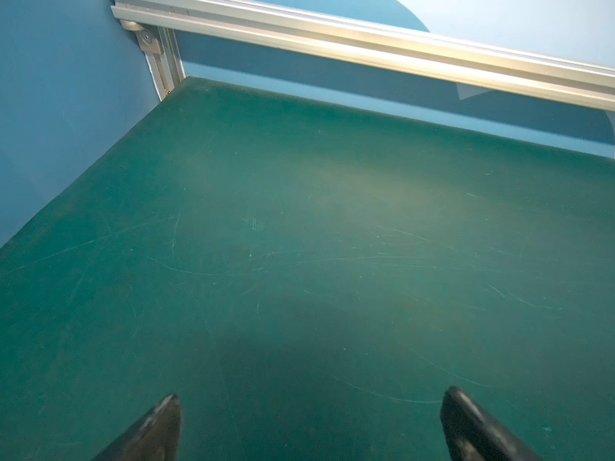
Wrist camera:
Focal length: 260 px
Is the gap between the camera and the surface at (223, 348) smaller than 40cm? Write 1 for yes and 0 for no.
1

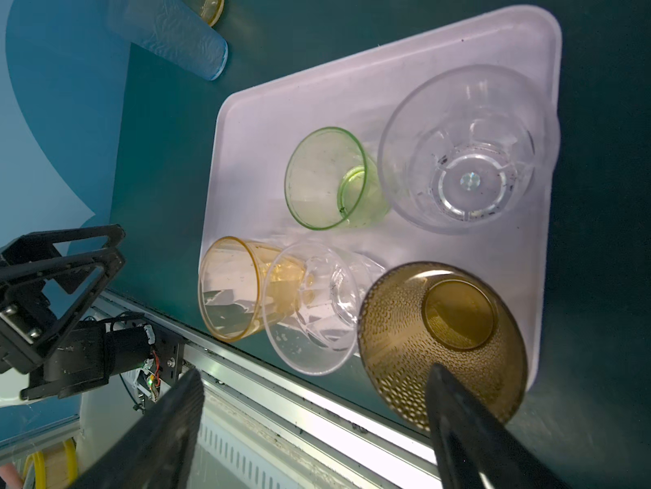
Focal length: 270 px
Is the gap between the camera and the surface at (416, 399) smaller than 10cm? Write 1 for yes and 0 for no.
0

